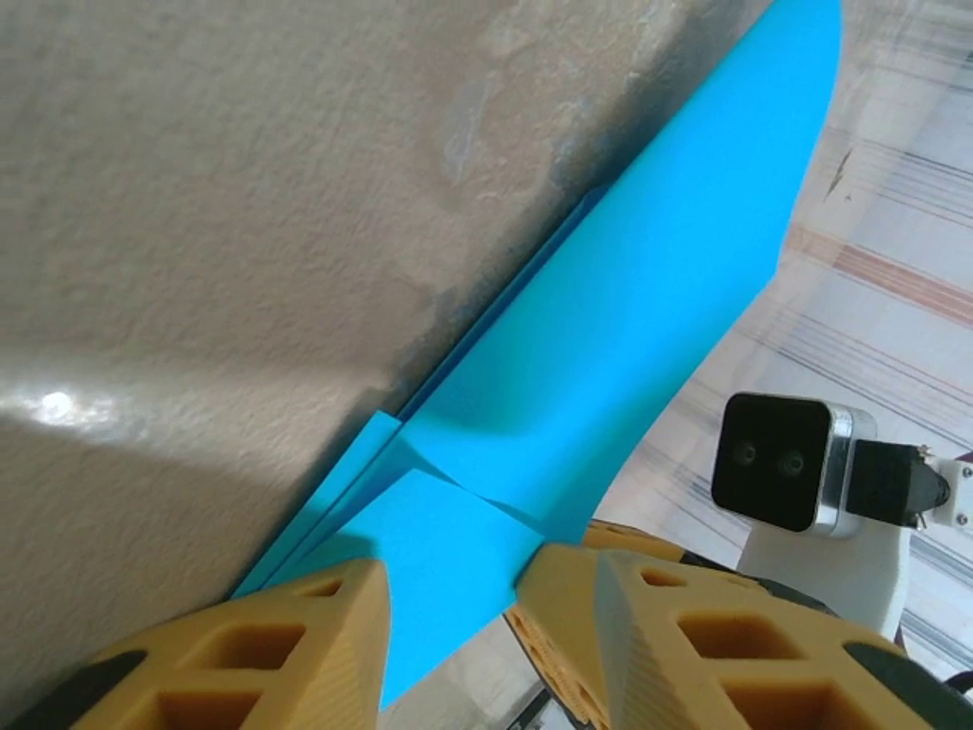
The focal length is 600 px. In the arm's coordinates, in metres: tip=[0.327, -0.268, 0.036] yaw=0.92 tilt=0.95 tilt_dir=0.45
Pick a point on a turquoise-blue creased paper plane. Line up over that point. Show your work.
Turquoise-blue creased paper plane: pixel (528, 418)
Going straight down, the gripper lands at: (432, 535)
Error right in the picture ~ 0.024 m
Error up in the picture ~ 0.008 m
Picture right, in the arm's axes = (cos(yaw), sin(yaw)) = (cos(0.92), sin(0.92)) = (0.606, 0.796)
Picture up, in the arm's axes = (-sin(yaw), cos(yaw)) = (-0.796, 0.606)
Move = error right * picture right + error up * picture up = 0.024 * (0.606, 0.796) + 0.008 * (-0.796, 0.606) = (0.008, 0.024) m
Goal = tip + move = (0.327, -0.268) + (0.008, 0.024) = (0.335, -0.244) m
Distance to move = sqrt(0.008**2 + 0.024**2) = 0.025 m
Lined up before moving (within 0.02 m)? 0.025 >= 0.02, so no
